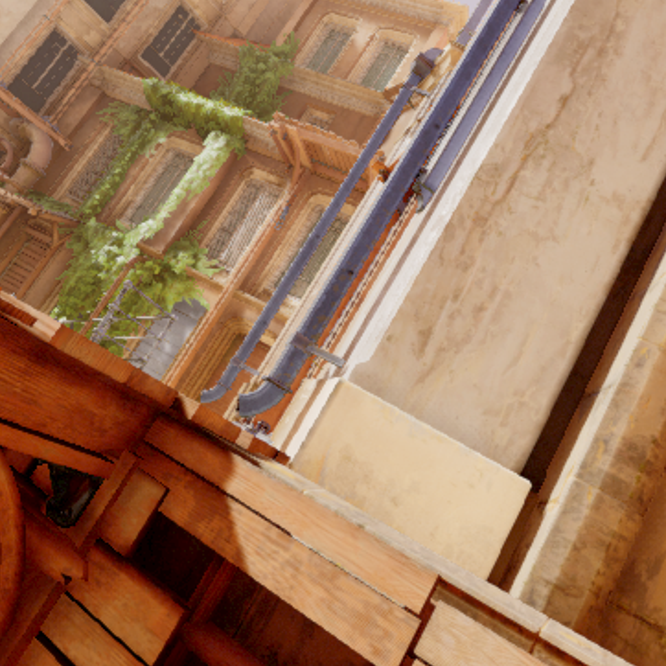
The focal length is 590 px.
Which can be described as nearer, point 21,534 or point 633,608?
point 21,534

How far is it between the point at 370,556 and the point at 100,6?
22990 mm

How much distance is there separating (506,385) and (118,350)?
1404cm

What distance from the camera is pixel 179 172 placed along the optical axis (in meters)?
18.1

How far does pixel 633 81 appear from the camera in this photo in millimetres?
3421

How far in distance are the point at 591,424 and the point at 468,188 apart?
1.43 m

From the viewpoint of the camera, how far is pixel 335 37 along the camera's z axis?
21.8 metres

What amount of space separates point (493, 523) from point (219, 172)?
50.8 feet

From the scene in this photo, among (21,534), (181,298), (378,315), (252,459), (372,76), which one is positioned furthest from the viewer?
(372,76)

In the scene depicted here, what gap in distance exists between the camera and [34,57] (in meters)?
19.5

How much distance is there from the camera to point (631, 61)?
3457mm

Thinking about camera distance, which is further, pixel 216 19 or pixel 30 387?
pixel 216 19

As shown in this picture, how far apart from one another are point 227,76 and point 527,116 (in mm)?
20557

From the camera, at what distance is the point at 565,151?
3.31m

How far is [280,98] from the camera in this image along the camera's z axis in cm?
2083

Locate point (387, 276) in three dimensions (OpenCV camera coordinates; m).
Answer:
(0.34, -0.32, 3.50)

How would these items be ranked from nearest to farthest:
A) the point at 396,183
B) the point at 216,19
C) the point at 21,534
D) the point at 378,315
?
the point at 21,534 < the point at 378,315 < the point at 396,183 < the point at 216,19

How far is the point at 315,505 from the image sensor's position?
6.50ft

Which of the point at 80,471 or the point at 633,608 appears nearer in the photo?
the point at 80,471

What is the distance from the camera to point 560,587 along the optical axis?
2.37m

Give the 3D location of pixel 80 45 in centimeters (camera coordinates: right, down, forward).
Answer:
(-792, -907, 2008)

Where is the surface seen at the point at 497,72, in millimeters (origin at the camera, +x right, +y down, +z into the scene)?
(1089, -1684, 3881)

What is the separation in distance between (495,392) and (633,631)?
1.24 metres
